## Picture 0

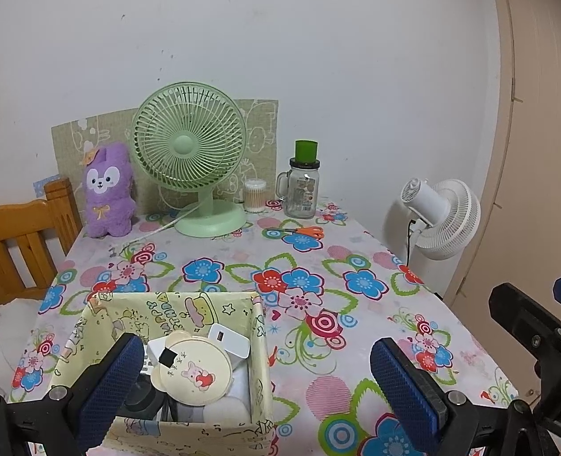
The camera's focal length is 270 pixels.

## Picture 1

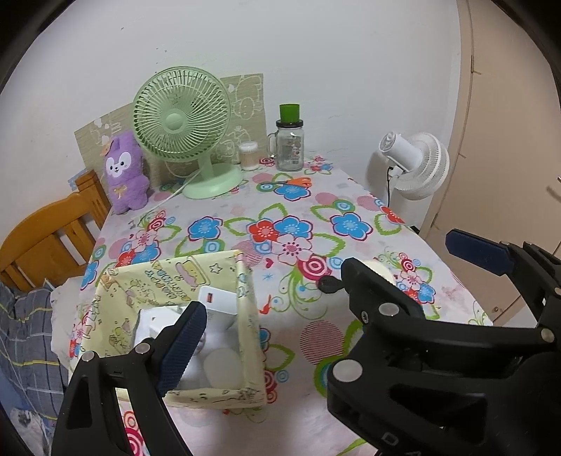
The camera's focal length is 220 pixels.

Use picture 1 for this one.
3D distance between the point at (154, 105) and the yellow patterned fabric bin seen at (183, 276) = 336 millimeters
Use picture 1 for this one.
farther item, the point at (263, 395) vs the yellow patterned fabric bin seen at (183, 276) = the yellow patterned fabric bin seen at (183, 276)
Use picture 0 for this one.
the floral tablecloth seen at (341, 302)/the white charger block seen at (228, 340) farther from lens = the floral tablecloth
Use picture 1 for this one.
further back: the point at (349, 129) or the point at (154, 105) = the point at (349, 129)
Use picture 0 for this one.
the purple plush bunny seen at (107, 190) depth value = 525 millimeters
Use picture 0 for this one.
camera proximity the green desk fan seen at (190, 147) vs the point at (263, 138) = the green desk fan seen at (190, 147)
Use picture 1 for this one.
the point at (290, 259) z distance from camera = 348 millimeters
